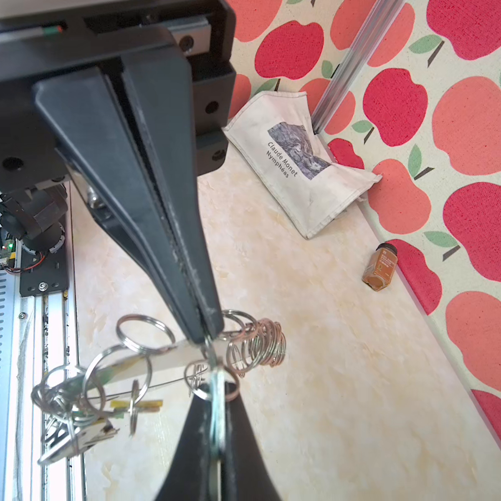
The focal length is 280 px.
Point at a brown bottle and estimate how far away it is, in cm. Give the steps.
Pixel: (379, 272)
Endpoints: (372, 288), (391, 244)
Apparent size = √((391 - 372)² + (288 - 244)²) = 48 px
True size ≈ 11.1 cm
Distance from the camera = focal length · true size / apparent size = 280 · 11.1 / 48 = 64.8 cm
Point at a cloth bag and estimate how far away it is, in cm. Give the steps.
Pixel: (315, 186)
Endpoints: (250, 100), (344, 209)
Apparent size = √((344 - 250)² + (209 - 100)²) = 144 px
True size ≈ 34.8 cm
Distance from the camera = focal length · true size / apparent size = 280 · 34.8 / 144 = 67.7 cm
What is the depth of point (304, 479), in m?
0.431
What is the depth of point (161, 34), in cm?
8.8
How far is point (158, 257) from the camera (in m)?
0.081
